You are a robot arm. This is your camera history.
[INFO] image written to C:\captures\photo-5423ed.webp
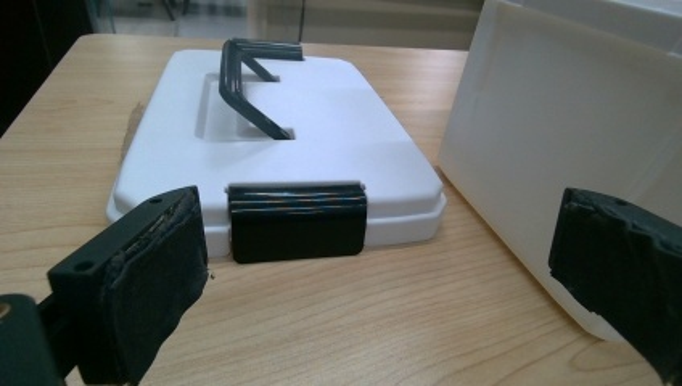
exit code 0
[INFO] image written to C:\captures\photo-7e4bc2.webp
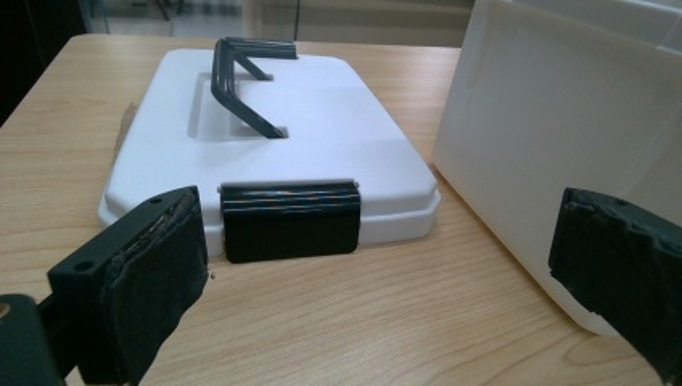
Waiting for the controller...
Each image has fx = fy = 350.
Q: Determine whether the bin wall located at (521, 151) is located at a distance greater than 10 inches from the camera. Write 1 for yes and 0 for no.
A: 0
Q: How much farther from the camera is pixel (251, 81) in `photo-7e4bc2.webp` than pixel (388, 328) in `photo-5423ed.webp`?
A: 5.0 inches
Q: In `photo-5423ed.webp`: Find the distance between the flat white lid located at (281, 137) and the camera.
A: 8.4 inches
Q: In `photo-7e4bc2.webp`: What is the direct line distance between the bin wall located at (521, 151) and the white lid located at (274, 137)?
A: 5.5 inches
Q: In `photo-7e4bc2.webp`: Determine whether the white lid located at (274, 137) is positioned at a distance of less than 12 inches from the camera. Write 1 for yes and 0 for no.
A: 1
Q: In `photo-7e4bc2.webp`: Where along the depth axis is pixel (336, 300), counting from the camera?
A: 6.3 inches
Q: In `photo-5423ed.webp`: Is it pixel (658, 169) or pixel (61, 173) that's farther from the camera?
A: pixel (61, 173)
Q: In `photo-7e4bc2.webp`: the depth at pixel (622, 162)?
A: 5.4 inches
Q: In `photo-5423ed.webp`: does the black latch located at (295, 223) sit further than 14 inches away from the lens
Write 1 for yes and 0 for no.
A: 0
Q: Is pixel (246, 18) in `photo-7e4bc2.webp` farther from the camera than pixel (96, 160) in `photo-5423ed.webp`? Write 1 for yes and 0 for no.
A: 1
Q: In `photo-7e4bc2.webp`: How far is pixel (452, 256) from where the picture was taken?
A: 7.6 inches
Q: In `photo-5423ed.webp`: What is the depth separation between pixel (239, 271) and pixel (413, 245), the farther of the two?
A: 1.2 inches
